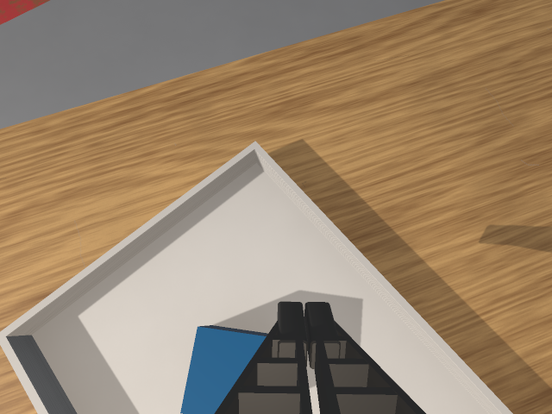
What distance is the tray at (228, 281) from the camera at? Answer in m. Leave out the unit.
0.206
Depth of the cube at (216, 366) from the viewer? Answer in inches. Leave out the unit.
6.2
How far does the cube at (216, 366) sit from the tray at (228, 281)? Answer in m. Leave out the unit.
0.057
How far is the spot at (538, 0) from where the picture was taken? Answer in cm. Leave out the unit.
28.0
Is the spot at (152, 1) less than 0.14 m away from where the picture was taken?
No.
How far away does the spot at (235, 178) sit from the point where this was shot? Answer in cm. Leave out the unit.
22.6
